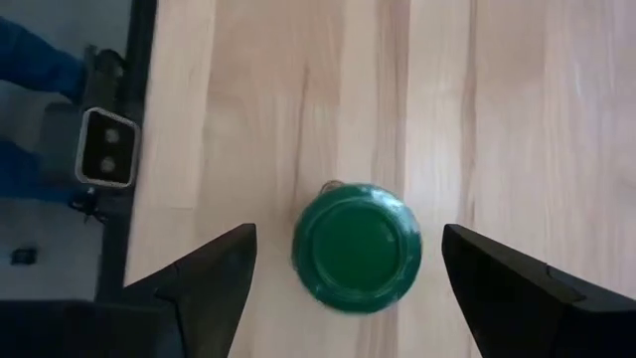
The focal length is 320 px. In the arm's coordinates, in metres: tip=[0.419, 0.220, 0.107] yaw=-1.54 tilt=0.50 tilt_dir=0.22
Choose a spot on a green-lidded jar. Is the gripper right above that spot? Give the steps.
Green-lidded jar: pixel (357, 247)
Going straight down, the gripper lands at: (351, 233)
Error right in the image ≈ 0.003 m
Error up in the image ≈ -0.004 m
Image right, in the arm's axes = (cos(yaw), sin(yaw)) = (cos(-1.54), sin(-1.54)) = (0.031, -1.000)
Image up, in the arm's axes = (-sin(yaw), cos(yaw)) = (1.000, 0.031)
Move = error right × image right + error up × image up = 0.003 × (0.031, -1.000) + (-0.004) × (1.000, 0.031) = (-0.004, -0.003) m
Goal = tip + move = (0.419, 0.220) + (-0.004, -0.003) = (0.415, 0.217) m
Distance to move = √((-0.004)² + (-0.003)²) = 0.005 m
Lined up (within 0.02 m)? 0.005 < 0.02, so yes
